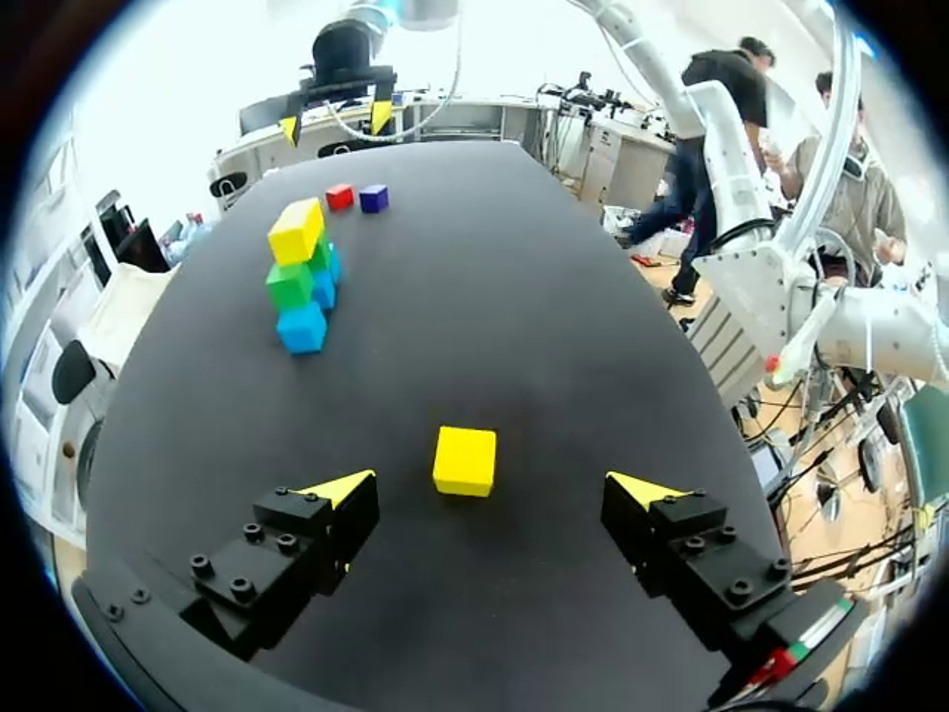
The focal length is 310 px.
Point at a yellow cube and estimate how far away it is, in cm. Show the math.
Position in the image: (466, 451)
Opposite edges: (434, 458), (492, 464)
Apparent size = sqrt((492 - 434)**2 + (464 - 458)**2) = 58 px
Real size ~ 3.0 cm
Depth = focal length * real size / apparent size = 310 * 3.0 / 58 = 16.0 cm
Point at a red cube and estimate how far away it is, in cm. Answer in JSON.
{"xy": [341, 199], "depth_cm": 37.7}
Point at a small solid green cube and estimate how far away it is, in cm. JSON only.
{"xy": [288, 282], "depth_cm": 19.3}
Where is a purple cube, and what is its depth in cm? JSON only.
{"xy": [374, 196], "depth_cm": 36.0}
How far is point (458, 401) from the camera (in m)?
0.212
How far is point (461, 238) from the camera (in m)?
0.343
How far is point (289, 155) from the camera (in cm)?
217.6
